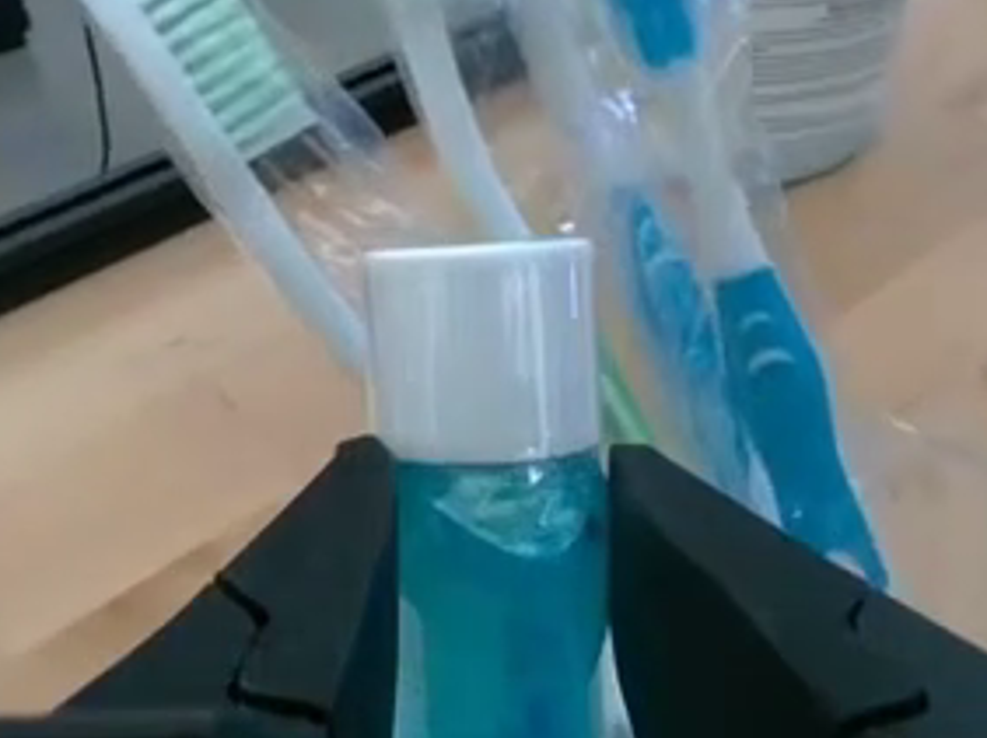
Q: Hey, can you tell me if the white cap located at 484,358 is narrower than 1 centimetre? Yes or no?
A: no
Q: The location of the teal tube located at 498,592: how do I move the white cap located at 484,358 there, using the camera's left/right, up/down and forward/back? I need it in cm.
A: 0.1 to the right, 2.0 down and 0.1 back
